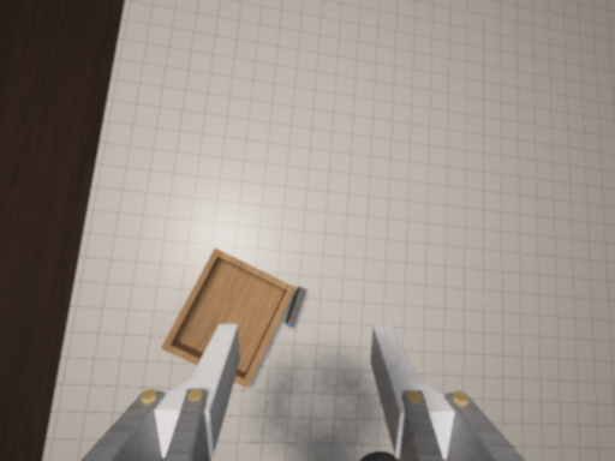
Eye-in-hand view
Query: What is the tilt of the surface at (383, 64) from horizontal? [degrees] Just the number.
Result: 0
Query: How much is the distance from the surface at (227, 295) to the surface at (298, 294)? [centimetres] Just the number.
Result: 10.4
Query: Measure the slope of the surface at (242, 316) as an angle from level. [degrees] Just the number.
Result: 0
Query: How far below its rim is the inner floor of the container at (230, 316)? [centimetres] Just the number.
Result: 3.5
